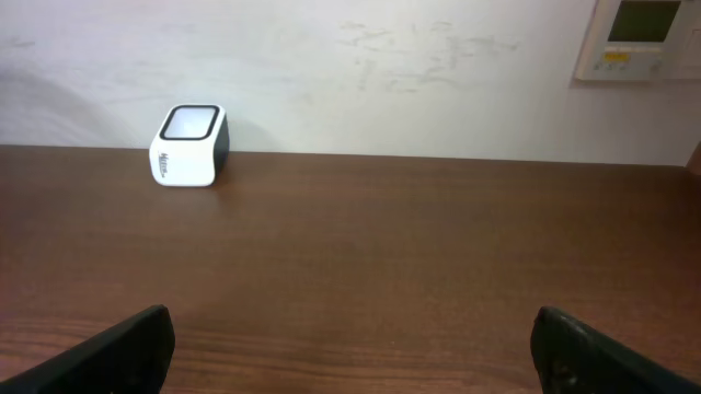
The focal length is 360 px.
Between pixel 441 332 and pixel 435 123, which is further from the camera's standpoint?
pixel 435 123

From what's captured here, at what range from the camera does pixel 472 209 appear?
0.48 metres

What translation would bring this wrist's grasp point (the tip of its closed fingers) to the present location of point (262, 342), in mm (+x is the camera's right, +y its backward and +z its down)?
(-69, -195, 85)

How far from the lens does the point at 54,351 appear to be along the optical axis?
0.28m

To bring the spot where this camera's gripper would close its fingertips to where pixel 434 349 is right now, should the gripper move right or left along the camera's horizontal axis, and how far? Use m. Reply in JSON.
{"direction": "right", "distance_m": 0.071}

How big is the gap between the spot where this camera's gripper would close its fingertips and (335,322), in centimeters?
22.8

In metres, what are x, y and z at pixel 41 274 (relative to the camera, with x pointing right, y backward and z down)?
(-0.309, -0.355, 0.079)

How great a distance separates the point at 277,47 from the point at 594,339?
57.0 cm

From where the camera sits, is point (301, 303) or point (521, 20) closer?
point (301, 303)

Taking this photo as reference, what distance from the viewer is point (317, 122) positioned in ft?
2.00

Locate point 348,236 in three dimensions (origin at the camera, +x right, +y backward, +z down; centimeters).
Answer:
(0.2, -42.0, 4.9)

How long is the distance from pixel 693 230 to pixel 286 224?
1.689 feet

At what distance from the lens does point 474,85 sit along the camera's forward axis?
0.57 m

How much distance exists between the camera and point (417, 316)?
31.6 cm

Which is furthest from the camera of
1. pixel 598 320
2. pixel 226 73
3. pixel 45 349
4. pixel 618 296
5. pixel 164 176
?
pixel 226 73

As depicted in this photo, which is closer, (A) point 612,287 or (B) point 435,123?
(A) point 612,287

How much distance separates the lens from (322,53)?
55.3 cm

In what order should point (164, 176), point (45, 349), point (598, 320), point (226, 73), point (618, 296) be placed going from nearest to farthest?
point (45, 349), point (598, 320), point (618, 296), point (164, 176), point (226, 73)

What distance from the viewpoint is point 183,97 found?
0.60 meters

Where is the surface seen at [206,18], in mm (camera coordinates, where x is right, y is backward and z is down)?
(-214, -536, -270)

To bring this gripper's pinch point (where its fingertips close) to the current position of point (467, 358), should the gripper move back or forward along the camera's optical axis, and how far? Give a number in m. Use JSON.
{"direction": "forward", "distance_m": 0.186}

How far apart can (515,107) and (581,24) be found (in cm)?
14.1

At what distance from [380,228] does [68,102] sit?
0.59m

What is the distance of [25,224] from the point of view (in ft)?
1.41

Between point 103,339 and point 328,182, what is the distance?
47.1cm

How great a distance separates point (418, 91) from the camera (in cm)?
57.5

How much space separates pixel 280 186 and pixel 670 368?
45.7 centimetres
